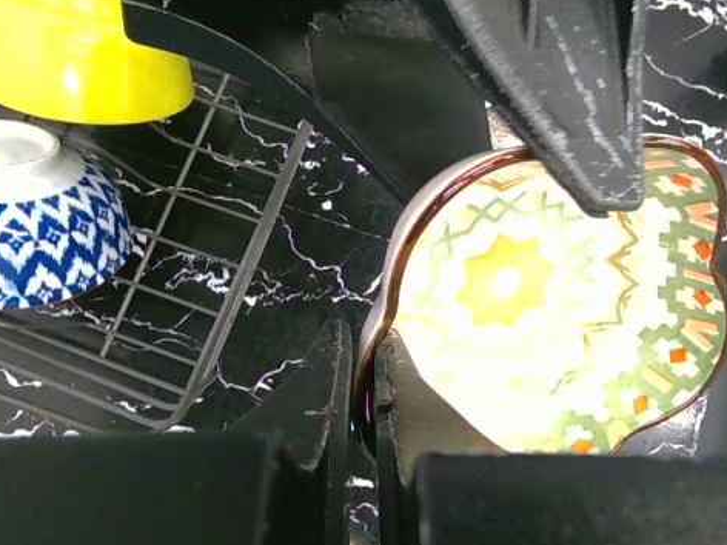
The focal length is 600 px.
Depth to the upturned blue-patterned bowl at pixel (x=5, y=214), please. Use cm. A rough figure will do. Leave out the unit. 27
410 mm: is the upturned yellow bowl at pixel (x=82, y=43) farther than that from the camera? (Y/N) N
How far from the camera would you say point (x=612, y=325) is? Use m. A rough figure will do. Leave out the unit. 0.16
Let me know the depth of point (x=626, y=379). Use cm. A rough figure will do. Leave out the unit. 16
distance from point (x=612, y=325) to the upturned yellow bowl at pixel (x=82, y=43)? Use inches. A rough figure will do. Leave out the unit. 11
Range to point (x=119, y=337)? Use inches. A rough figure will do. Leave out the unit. 14
